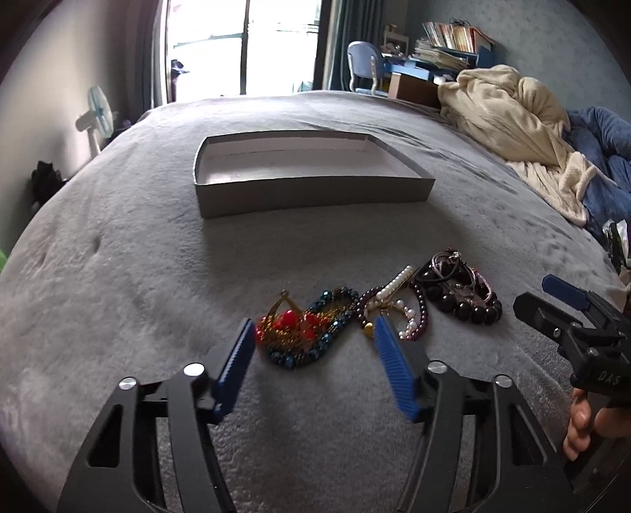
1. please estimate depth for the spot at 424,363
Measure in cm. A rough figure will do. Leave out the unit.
8
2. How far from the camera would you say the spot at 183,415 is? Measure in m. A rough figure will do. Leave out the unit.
0.05
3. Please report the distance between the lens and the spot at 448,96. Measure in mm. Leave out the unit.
927
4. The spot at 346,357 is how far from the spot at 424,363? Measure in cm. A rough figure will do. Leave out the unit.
6
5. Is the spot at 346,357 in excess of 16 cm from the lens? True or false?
False
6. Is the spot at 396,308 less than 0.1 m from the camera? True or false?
False
